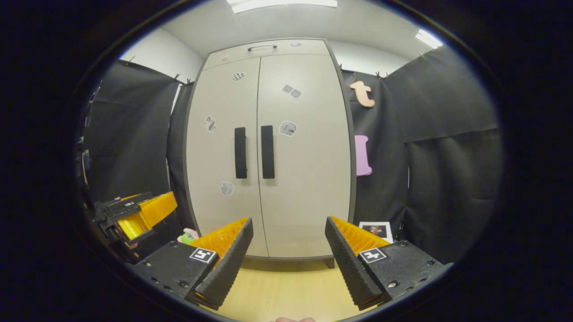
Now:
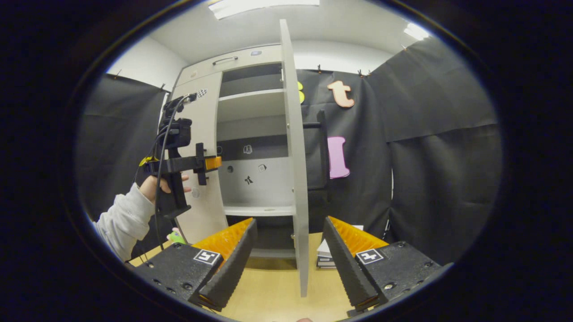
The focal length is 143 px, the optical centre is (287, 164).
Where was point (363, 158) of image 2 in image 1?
[384, 157]
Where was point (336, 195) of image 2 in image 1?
[360, 193]
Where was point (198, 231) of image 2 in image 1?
hidden
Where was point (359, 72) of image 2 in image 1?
[377, 74]
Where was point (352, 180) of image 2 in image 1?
[372, 178]
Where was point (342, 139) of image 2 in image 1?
[365, 138]
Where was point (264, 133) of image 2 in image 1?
hidden
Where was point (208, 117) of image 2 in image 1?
[247, 101]
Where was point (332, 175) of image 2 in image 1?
[358, 173]
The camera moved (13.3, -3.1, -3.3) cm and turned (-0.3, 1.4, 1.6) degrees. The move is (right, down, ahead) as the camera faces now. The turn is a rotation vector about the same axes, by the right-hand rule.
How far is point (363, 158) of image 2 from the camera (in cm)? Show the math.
Match in image 1: (384, 157)
Lens distortion: too large to triangulate
Depth by eye ≈ 91.4 cm
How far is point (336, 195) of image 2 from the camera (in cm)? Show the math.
Match in image 1: (360, 193)
Lens distortion: too large to triangulate
Depth by eye ≈ 91.1 cm
